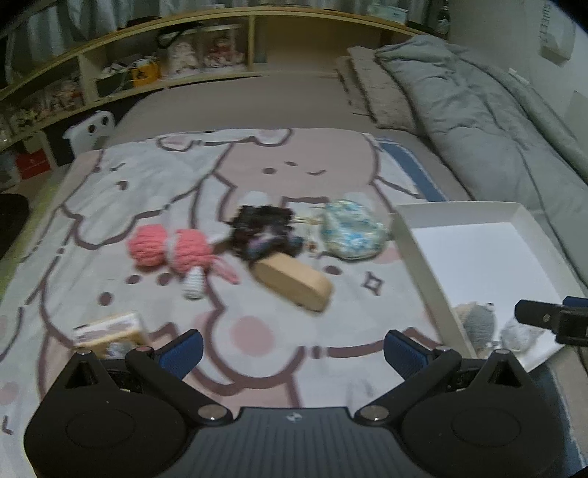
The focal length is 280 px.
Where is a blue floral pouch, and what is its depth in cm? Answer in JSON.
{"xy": [350, 228], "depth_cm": 35.5}
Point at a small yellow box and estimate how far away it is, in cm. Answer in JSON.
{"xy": [110, 329], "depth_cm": 20.6}
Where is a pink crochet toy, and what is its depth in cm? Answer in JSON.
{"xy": [172, 250], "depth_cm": 28.7}
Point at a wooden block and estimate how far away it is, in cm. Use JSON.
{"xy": [294, 283], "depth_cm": 28.8}
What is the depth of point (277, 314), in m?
0.295
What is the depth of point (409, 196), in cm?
43.4
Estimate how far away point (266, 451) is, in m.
0.048
